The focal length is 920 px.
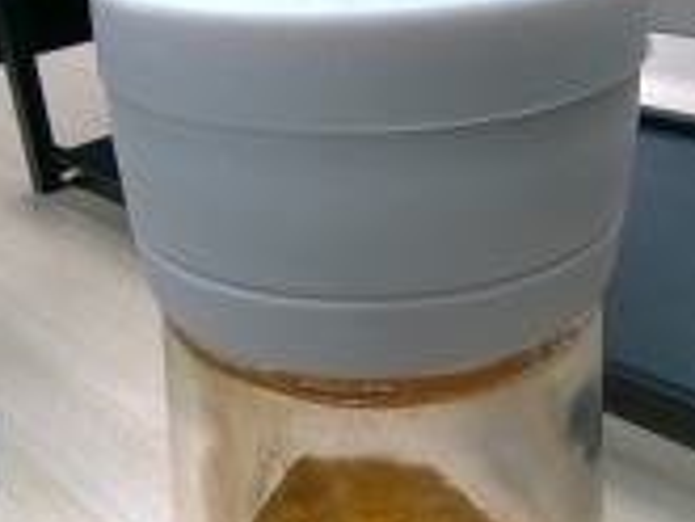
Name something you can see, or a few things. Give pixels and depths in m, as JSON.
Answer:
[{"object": "jar", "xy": [381, 351], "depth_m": 0.089}]

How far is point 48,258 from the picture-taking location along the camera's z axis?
351 mm

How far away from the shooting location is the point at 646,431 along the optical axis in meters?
0.243

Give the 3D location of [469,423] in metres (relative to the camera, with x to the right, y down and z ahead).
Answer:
(0.013, 0.017, 0.096)

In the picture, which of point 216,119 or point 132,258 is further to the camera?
point 132,258

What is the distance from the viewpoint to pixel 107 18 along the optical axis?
3.36 inches

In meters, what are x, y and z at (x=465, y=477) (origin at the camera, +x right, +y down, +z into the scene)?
(0.013, 0.023, 0.099)

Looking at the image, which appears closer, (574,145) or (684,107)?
(574,145)

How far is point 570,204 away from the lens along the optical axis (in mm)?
88

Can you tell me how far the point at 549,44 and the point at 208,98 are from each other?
3.0 centimetres

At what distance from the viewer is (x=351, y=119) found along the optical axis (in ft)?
0.253

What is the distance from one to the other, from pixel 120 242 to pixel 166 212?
28.0 cm

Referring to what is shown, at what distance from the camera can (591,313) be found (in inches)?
4.00

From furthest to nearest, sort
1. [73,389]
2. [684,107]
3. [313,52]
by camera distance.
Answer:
[684,107]
[73,389]
[313,52]

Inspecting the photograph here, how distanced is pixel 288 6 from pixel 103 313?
25.3 centimetres

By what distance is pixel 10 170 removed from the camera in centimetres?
43.3

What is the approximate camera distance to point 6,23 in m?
0.375

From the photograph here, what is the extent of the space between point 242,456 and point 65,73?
519 millimetres
